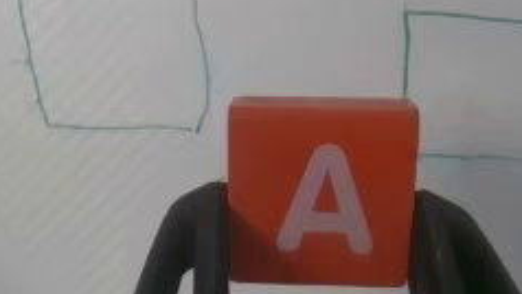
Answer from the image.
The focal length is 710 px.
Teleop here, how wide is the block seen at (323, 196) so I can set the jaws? 3.0cm.
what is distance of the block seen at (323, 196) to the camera 11.6cm.
